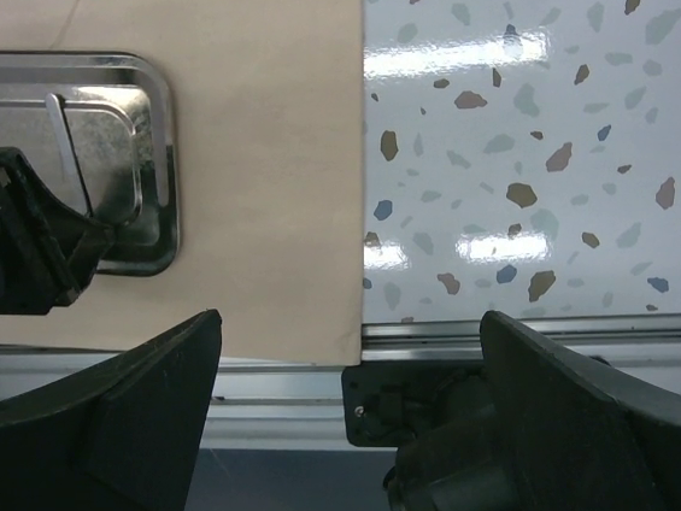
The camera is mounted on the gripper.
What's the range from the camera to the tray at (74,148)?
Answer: 14.4 in
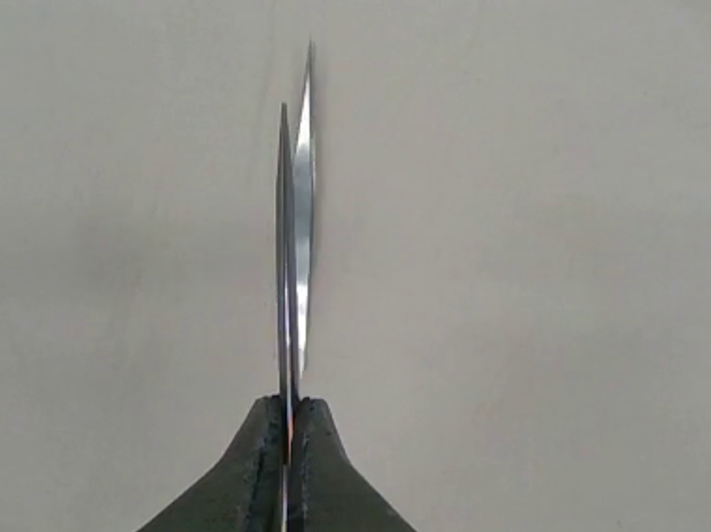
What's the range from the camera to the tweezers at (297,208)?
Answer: 11.6 in
